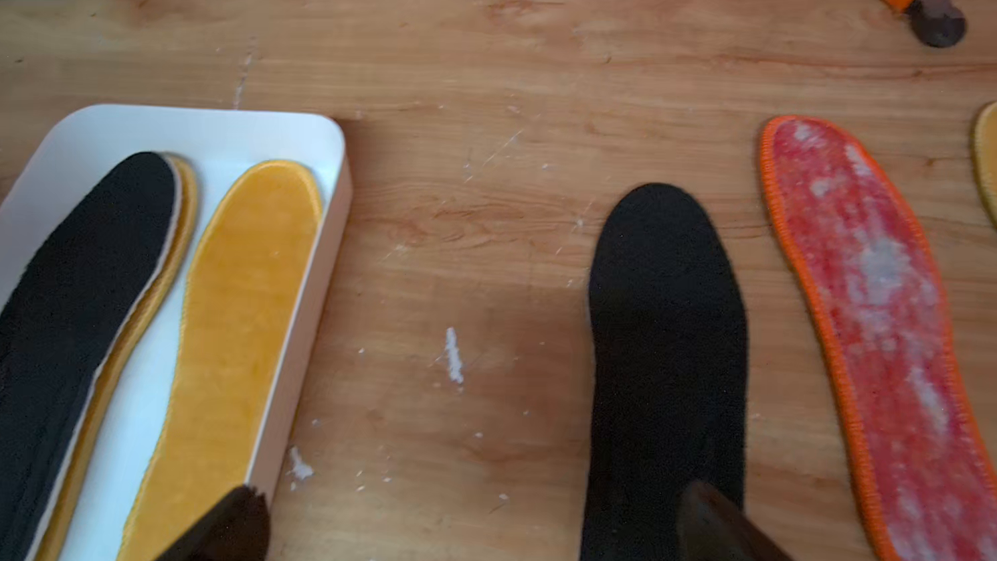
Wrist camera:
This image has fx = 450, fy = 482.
**Question:** If the yellow insole at 244,282 stays put, does the gripper need to shift left to align with it? Reply YES or NO.
**Answer:** YES

**Question:** Considering only the image, should the black insole at 668,316 be slid left or right to align with the gripper?
**Answer:** left

